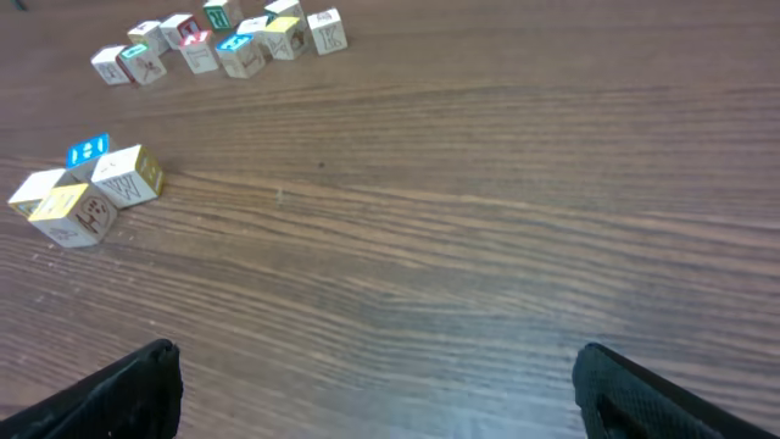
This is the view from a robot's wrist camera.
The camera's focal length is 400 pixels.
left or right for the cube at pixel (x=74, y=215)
left

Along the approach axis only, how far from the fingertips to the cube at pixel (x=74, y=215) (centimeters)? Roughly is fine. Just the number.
16

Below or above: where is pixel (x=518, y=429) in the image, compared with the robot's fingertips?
below

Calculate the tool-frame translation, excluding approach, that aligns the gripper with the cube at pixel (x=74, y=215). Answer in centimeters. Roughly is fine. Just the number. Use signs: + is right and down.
-20, 3

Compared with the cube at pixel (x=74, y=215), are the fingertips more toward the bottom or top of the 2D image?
bottom

